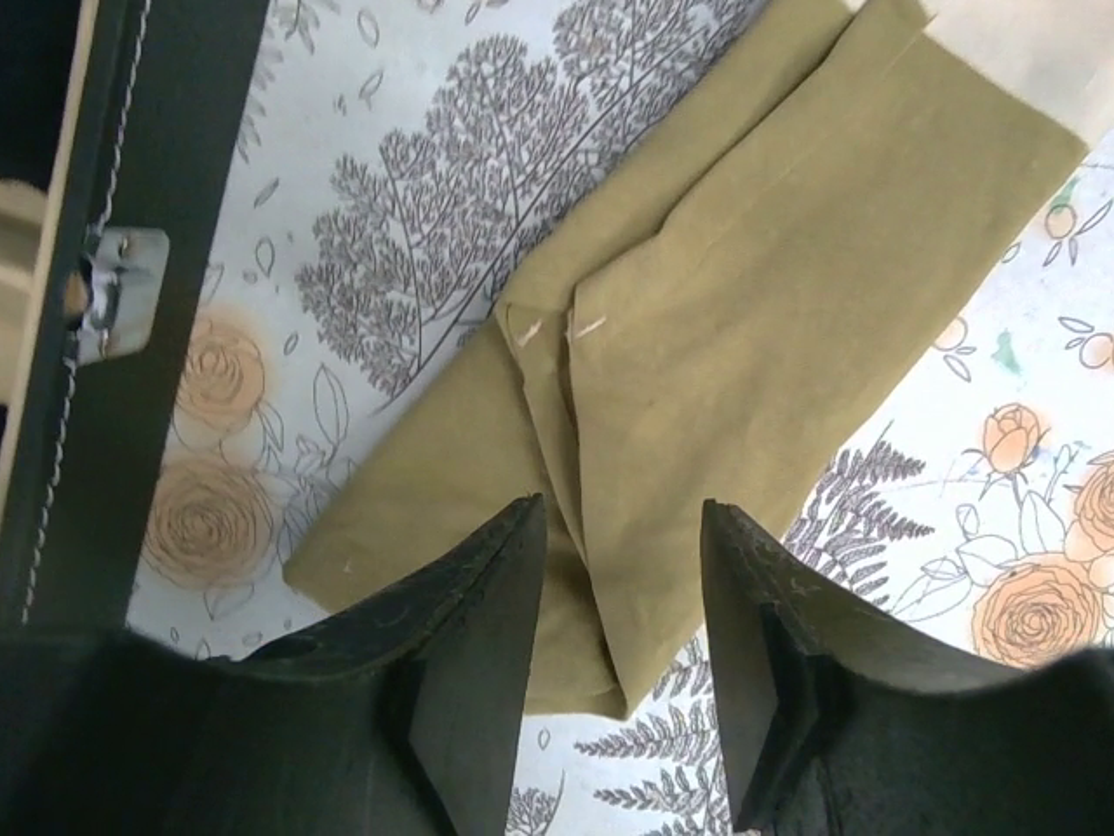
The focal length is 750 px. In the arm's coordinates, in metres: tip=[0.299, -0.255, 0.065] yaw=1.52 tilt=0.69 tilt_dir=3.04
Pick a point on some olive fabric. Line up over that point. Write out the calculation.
Olive fabric: at (759, 270)
Going straight down, the gripper lands at: (611, 471)
Error right in the image ~ 0.038 m
Error up in the image ~ 0.049 m
Image right, in the arm's axes = (cos(yaw), sin(yaw)) = (cos(1.52), sin(1.52)) = (0.051, 0.999)
Image up, in the arm's axes = (-sin(yaw), cos(yaw)) = (-0.999, 0.051)
Move = error right * image right + error up * image up = 0.038 * (0.051, 0.999) + 0.049 * (-0.999, 0.051) = (-0.047, 0.040) m
Goal = tip + move = (0.299, -0.255) + (-0.047, 0.040) = (0.252, -0.215) m
Distance to move = sqrt((-0.047)**2 + 0.040**2) = 0.062 m
Already lined up (within 0.02 m)? 0.062 >= 0.02, so no
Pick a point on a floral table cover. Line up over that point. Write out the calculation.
Floral table cover: at (1092, 486)
Going straight down, the gripper lands at: (611, 471)
Error right in the image ~ 0.136 m
Error up in the image ~ -0.008 m
Image right, in the arm's axes = (cos(yaw), sin(yaw)) = (cos(1.52), sin(1.52)) = (0.051, 0.999)
Image up, in the arm's axes = (-sin(yaw), cos(yaw)) = (-0.999, 0.051)
Move = error right * image right + error up * image up = 0.136 * (0.051, 0.999) + (-0.008) * (-0.999, 0.051) = (0.015, 0.135) m
Goal = tip + move = (0.299, -0.255) + (0.015, 0.135) = (0.314, -0.120) m
Distance to move = sqrt(0.015**2 + 0.135**2) = 0.136 m
Already lined up (within 0.02 m)? 0.136 >= 0.02, so no
